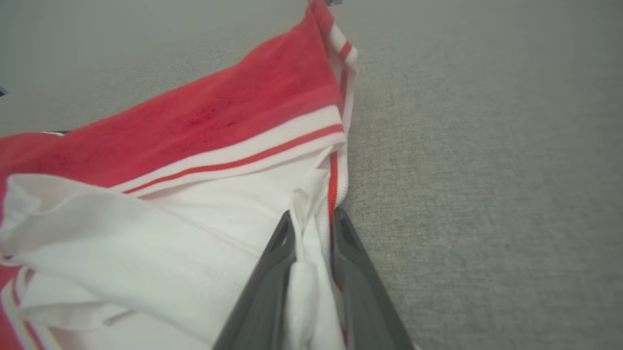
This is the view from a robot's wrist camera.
Prompt: Which is nearer in depth, the cloth at [219, 111] or the surface at [517, 327]?
(A) the cloth at [219, 111]
(B) the surface at [517, 327]
Response: (B)

Prompt: Say how far the cloth at [219, 111] is from the surface at [140, 288].
(A) 1.3 in
(B) 3.2 in
(C) 2.0 in
(D) 0.8 in
Response: (B)

Prompt: Seen from the camera, which is farther off, the surface at [416, 257] or the surface at [523, 22]?
(A) the surface at [523, 22]
(B) the surface at [416, 257]
Response: (A)

Prompt: Distance between the surface at [523, 22] and the surface at [288, 274] please
(A) 12.5 in
(B) 8.4 in
Response: (B)

Prompt: how far the surface at [402, 207] from the surface at [416, 257]
(A) 1.6 in
(B) 7.9 in
(C) 3.6 in
(D) 0.7 in
Response: (D)

Prompt: how far between the surface at [241, 187] and the surface at [517, 327]
(A) 4.2 in
(B) 1.2 in
(C) 2.2 in
Response: (A)

Prompt: the depth at the surface at [402, 207]?
(A) 5.5 in
(B) 3.5 in
Response: (B)

